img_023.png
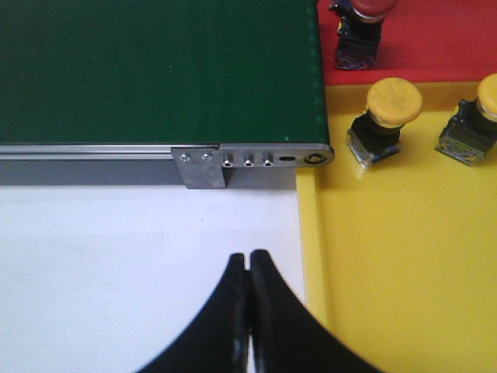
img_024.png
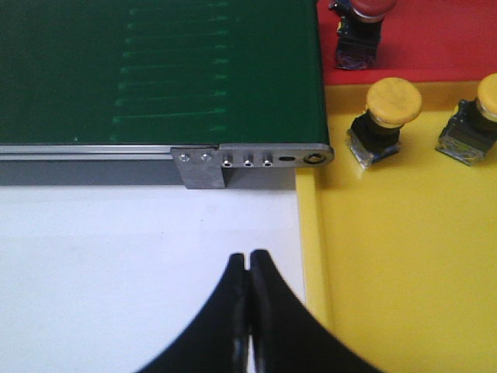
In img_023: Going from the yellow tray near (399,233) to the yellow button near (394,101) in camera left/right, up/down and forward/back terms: 1 inch to the left, 4 inches up and 2 inches back.
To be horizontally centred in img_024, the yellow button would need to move left.
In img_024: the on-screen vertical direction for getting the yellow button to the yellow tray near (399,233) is down
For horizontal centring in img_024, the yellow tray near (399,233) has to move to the left.
